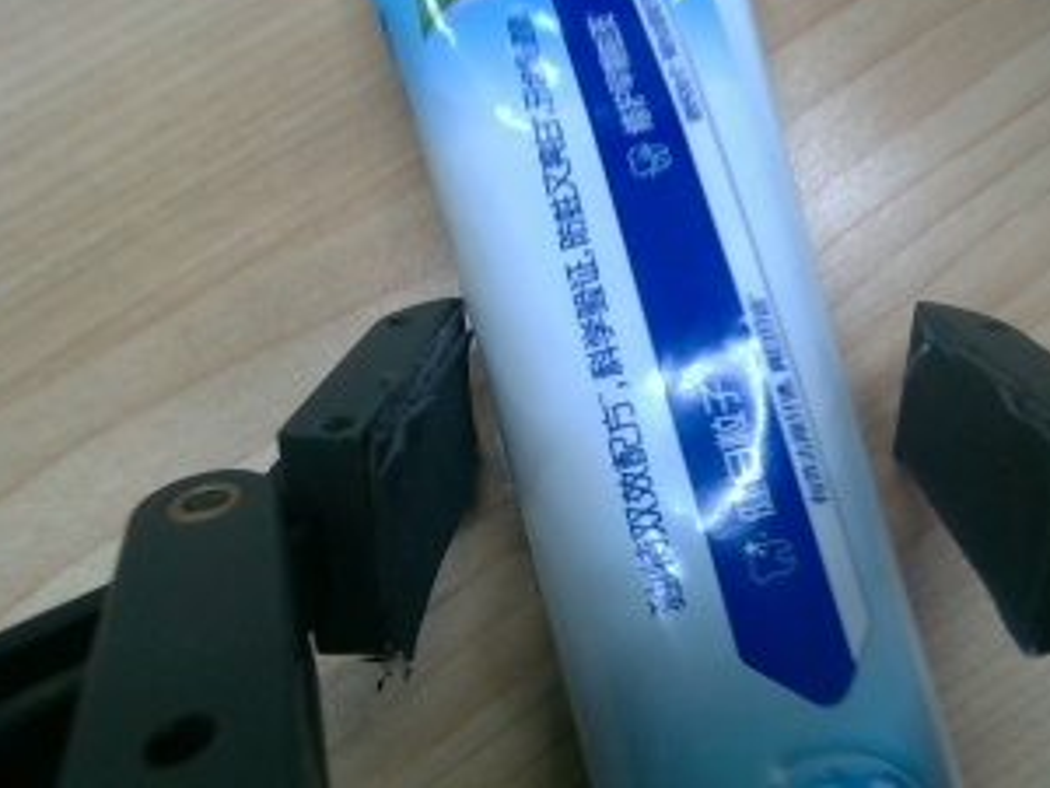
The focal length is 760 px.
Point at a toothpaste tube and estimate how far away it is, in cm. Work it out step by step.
Pixel: (575, 50)
Endpoints: (499, 408), (827, 320)
Size in the image = √((827 - 499)² + (408 - 320)²) = 340 px
Actual size ≈ 3.9 cm
Depth = focal length · actual size / size in the image = 760 · 3.9 / 340 = 8.7 cm
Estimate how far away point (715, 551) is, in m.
0.081
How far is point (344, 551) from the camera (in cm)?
6.9
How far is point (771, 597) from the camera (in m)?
0.081
